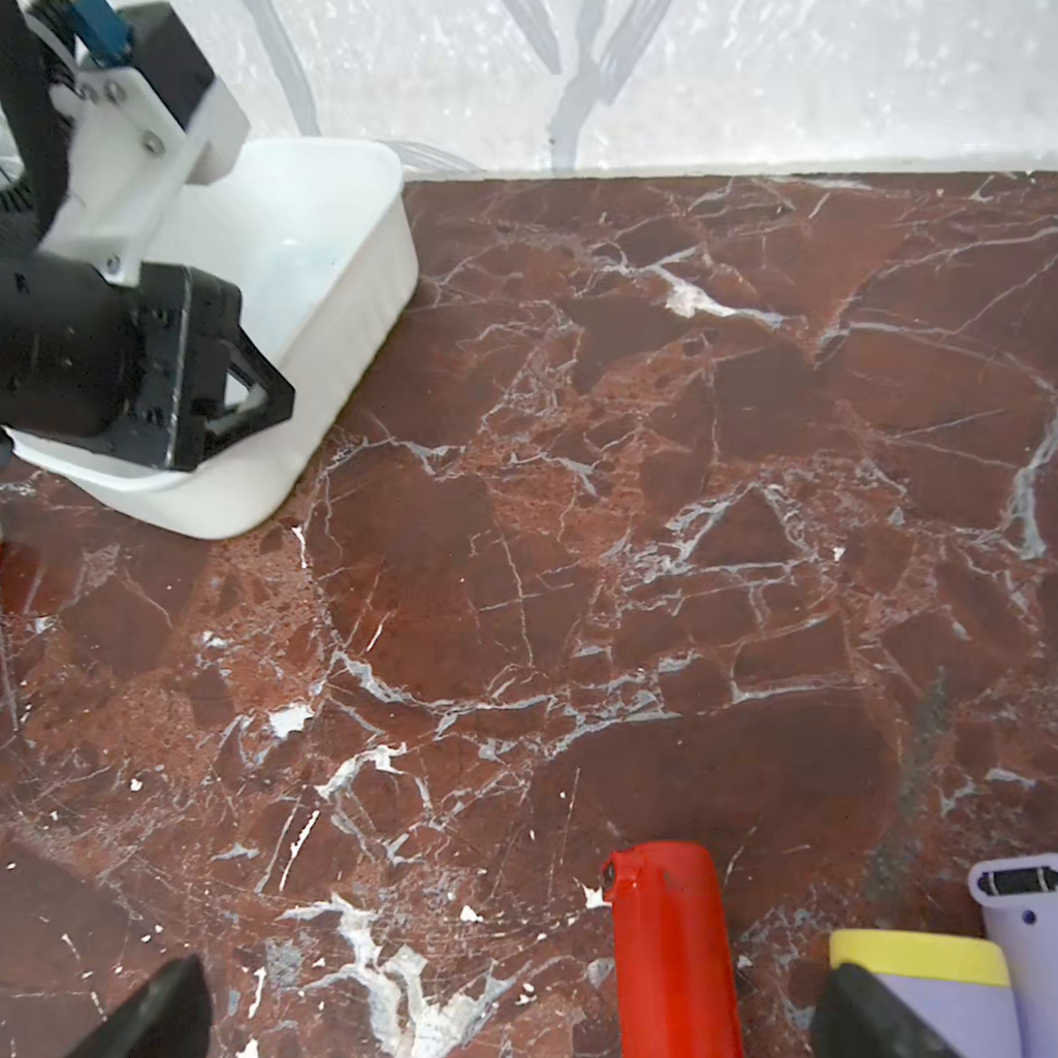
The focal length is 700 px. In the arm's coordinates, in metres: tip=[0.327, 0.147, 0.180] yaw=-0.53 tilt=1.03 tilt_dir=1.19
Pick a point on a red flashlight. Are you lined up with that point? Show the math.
Red flashlight: at (680, 1024)
Where the gripper would land if lowered straight down: (621, 1026)
Gap right in the picture ≈ 0.018 m
Gap up in the picture ≈ 0.000 m
Picture right, in the arm's axes = (cos(yaw), sin(yaw)) = (cos(-0.53), sin(-0.53)) = (0.863, -0.506)
Picture up, in the arm's axes = (-sin(yaw), cos(yaw)) = (0.506, 0.863)
Move = gap right × picture right + gap up × picture up = 0.018 × (0.863, -0.506) + 0.000 × (0.506, 0.863) = (0.016, -0.009) m
New position = tip + move = (0.327, 0.147) + (0.016, -0.009) = (0.343, 0.138) m
Length of the move = √(0.016² + (-0.009)²) = 0.018 m
Lined up (within 0.02 m)? 0.018 < 0.02, so yes
